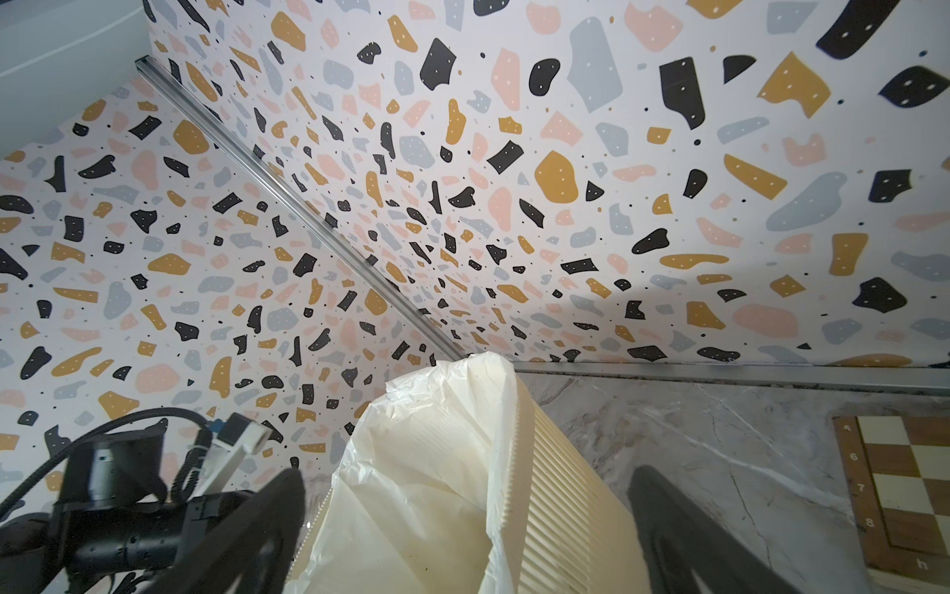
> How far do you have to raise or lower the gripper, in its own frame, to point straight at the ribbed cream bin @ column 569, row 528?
down 14.1 centimeters
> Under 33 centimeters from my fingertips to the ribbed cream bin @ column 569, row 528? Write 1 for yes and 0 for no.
1
